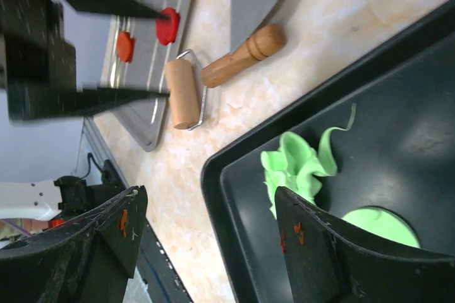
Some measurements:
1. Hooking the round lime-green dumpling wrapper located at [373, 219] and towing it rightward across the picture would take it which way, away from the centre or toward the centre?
Away from the centre
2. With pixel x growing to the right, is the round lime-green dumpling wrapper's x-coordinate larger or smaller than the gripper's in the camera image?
Larger
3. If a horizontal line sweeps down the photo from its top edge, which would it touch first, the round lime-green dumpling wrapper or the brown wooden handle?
The brown wooden handle
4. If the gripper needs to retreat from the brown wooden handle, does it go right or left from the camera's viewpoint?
Left
